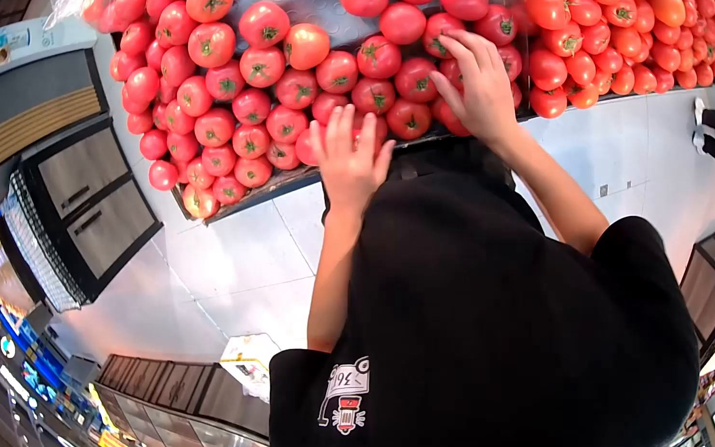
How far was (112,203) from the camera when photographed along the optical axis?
1341 millimetres

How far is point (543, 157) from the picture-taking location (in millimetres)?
334

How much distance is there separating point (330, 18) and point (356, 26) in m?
0.041

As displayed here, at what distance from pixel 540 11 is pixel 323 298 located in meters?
0.533

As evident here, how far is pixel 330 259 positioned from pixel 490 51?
1.268ft

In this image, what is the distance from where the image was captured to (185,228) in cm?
166.1

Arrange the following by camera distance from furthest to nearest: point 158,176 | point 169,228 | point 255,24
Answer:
point 169,228
point 158,176
point 255,24

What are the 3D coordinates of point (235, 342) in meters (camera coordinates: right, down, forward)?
(-1.002, 0.954, 2.116)

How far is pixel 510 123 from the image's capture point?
336 millimetres

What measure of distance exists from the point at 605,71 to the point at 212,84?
65.6cm

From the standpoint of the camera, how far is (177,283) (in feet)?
6.534

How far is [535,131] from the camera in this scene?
120.0cm

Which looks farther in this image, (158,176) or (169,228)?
(169,228)

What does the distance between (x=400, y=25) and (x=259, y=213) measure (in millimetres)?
1448

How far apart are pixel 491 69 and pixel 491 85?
0.022 metres

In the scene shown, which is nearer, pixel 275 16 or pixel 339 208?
pixel 275 16

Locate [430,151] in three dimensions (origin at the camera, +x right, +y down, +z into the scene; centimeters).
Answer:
(12.5, -12.3, 48.7)

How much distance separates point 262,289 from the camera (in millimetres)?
1922

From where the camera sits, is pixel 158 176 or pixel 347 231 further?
pixel 158 176

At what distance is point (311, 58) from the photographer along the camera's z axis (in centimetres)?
35.9

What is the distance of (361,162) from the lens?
0.409 m

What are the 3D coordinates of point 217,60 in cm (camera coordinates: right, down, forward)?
(-20.1, -22.8, 33.7)

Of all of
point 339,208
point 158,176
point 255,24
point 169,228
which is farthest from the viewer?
point 169,228
